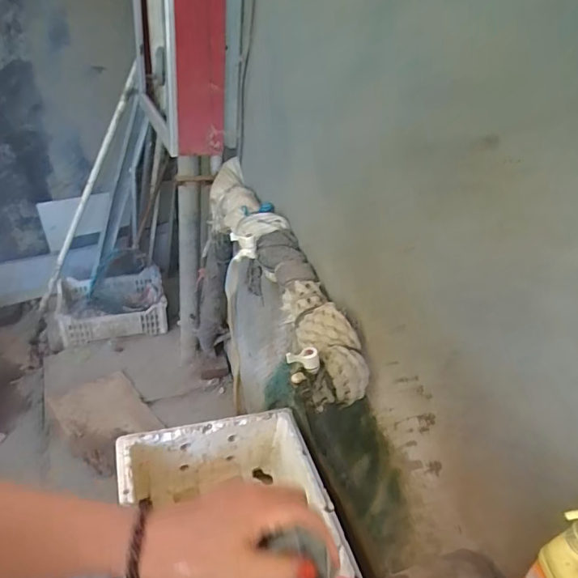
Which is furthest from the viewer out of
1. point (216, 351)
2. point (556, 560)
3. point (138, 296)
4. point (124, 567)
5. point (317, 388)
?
point (138, 296)

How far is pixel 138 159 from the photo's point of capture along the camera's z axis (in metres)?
2.095

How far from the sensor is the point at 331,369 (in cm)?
88.0

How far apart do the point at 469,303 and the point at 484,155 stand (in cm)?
20.1

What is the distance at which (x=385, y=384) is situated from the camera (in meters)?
0.902

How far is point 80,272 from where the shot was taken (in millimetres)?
2391

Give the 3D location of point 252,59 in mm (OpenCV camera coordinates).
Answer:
(-105, -653, 1351)

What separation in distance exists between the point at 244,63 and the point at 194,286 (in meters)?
0.859

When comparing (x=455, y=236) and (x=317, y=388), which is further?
(x=317, y=388)

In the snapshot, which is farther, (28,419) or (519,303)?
(28,419)

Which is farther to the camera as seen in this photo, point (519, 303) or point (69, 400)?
point (69, 400)

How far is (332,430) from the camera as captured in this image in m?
1.200

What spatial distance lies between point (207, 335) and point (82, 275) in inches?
33.21

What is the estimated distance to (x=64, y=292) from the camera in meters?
2.318

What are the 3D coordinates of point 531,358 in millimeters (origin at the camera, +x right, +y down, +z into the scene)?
(293, 84, 572)

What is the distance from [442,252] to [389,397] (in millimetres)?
318

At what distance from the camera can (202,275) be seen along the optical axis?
1.843m

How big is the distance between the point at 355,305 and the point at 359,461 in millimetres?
370

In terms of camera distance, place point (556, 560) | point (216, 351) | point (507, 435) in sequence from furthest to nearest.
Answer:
point (216, 351) → point (507, 435) → point (556, 560)

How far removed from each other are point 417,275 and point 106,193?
1.929m

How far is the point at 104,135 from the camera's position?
2.104 metres

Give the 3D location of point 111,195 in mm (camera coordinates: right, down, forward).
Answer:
(-860, -453, 2297)

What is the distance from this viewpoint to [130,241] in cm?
251.1
